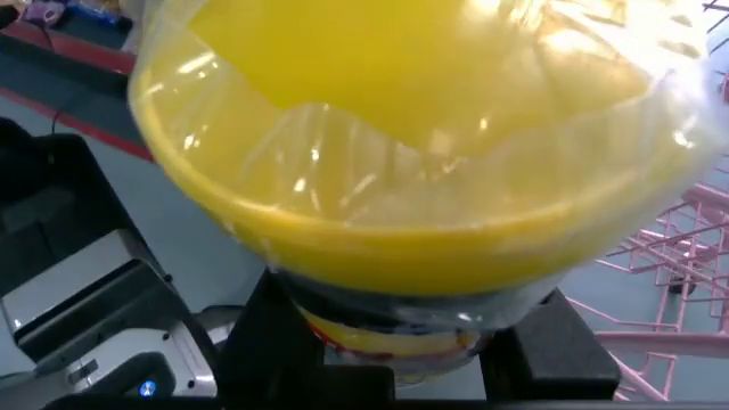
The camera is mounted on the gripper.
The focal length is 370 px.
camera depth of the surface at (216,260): 1.050 m
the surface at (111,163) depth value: 1.228 m
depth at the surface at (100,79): 1.306 m
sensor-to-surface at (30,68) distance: 1.386 m
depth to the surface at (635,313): 0.919 m
